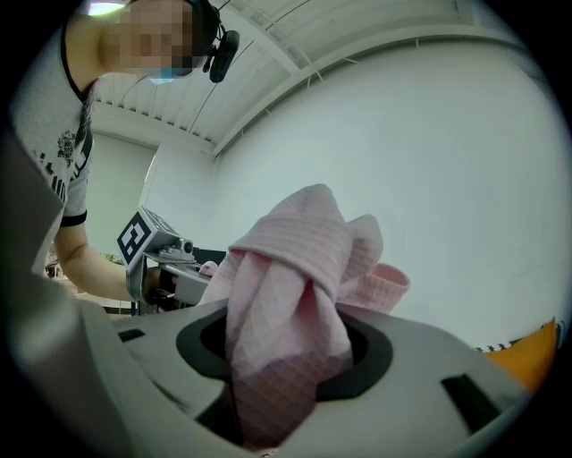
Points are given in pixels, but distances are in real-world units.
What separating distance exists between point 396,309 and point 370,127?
99.1 cm

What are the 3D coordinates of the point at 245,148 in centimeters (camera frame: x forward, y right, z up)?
(164.6, -56.2, 106.0)

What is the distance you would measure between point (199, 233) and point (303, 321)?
2399 mm

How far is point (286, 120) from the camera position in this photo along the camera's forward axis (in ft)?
3.90

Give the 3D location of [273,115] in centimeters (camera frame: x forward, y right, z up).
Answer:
(136.5, -15.6, 134.6)

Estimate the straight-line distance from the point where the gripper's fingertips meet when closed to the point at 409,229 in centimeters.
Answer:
65.0

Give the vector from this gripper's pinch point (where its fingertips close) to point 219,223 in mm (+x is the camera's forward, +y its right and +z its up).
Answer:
(1600, -897, 106)

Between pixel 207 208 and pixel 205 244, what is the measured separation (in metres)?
0.62

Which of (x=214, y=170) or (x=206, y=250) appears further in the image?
(x=214, y=170)

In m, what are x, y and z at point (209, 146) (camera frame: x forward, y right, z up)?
(2.113, -1.445, 1.514)

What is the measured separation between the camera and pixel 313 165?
0.89 metres

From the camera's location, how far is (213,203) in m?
1.99

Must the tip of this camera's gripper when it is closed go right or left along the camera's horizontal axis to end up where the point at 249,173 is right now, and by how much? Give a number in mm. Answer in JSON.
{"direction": "left", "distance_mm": 407}

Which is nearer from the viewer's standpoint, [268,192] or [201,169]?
[268,192]

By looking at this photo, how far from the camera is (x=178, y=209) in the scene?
1.77 m

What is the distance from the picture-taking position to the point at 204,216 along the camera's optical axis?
2.07 metres

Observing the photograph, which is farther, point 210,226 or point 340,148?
point 210,226

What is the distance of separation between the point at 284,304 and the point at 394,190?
2.406 ft

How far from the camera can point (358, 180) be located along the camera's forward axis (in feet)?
2.19

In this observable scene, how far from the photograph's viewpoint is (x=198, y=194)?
6.661 ft

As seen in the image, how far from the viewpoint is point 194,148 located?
1.94 metres

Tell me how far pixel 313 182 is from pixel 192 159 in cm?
228.4

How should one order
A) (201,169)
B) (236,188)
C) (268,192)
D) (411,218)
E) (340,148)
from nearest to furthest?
(411,218), (340,148), (268,192), (236,188), (201,169)

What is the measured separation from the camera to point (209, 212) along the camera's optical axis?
6.671ft

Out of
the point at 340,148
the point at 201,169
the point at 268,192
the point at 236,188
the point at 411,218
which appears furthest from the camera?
the point at 201,169

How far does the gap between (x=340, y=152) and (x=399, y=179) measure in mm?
400

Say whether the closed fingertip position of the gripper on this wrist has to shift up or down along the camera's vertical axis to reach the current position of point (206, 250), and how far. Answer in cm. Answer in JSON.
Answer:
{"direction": "down", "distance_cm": 18.7}
